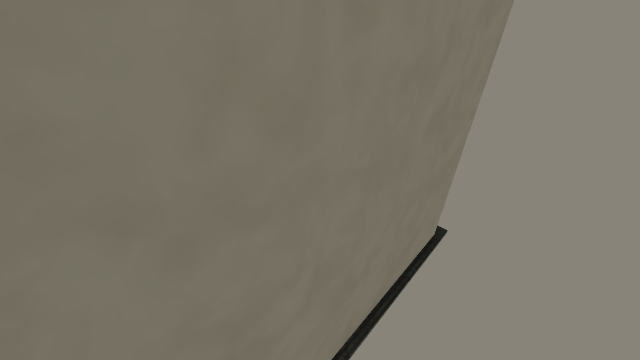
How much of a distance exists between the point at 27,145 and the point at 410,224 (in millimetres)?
2642

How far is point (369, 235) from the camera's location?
79.81 inches

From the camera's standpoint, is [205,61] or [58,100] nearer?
[58,100]

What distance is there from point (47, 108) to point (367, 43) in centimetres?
100.5

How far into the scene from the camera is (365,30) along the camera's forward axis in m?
1.120

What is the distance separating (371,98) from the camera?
4.415 ft

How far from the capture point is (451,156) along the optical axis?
9.605 ft

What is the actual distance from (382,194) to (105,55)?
1608 mm

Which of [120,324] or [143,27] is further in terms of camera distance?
[120,324]

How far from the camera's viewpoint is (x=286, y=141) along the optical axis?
102.7 cm

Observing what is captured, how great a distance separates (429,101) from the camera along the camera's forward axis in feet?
6.246

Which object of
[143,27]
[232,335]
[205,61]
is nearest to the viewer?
[143,27]

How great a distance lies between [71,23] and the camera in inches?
19.87

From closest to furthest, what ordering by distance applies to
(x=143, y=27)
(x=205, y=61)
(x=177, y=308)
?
1. (x=143, y=27)
2. (x=205, y=61)
3. (x=177, y=308)

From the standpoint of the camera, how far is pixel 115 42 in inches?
22.06

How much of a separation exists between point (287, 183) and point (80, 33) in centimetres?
72.3

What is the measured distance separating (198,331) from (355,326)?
193.8 cm

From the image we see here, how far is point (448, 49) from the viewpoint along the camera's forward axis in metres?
1.807

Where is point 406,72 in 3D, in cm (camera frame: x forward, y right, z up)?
(150.6, 43.6, 54.2)

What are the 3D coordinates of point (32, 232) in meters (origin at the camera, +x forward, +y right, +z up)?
(0.577, -0.556, -0.102)

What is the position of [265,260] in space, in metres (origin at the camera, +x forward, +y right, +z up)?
(1.209, -0.221, -0.326)

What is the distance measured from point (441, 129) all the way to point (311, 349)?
6.141 ft

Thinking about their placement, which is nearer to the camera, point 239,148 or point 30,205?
point 30,205
